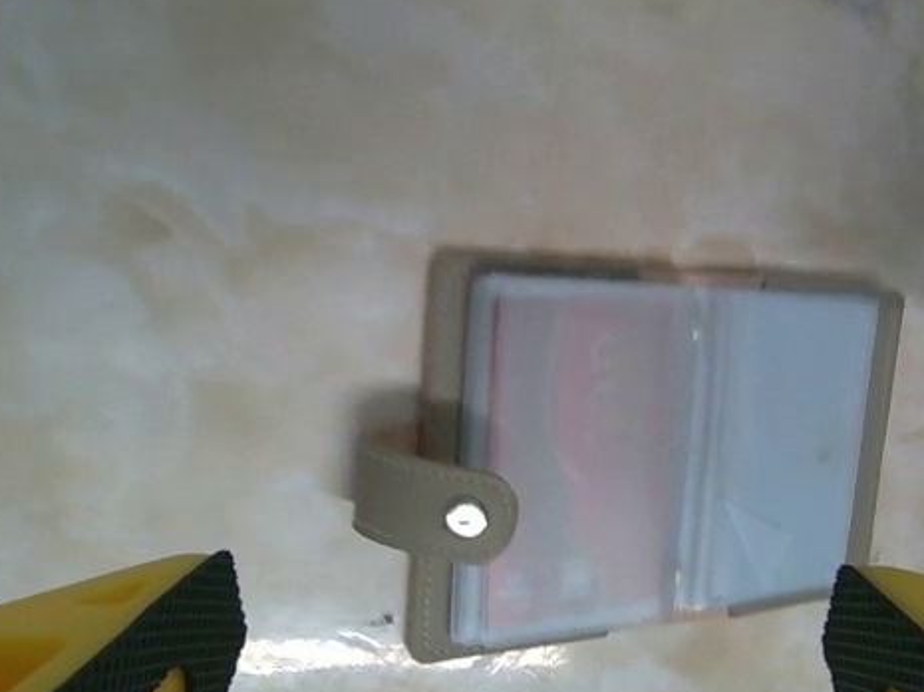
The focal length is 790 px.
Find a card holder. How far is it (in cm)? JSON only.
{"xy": [650, 436], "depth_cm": 21.6}
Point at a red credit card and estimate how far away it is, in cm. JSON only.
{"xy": [585, 378], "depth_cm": 20.5}
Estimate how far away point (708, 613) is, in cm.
23.8
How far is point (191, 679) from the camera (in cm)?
8.2
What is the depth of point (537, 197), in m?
0.204
